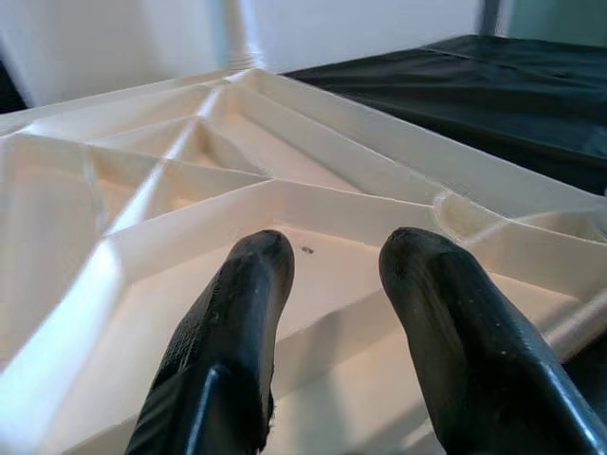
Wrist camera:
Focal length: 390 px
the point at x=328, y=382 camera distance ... 129 mm
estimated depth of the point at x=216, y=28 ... 498 mm
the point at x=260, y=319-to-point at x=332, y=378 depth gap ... 63 mm
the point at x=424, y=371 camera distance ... 74 mm
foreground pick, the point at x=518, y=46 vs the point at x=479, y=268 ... the point at x=479, y=268
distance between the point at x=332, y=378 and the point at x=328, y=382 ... 2 mm
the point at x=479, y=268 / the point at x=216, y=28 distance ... 527 mm
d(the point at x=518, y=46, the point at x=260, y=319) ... 953 mm
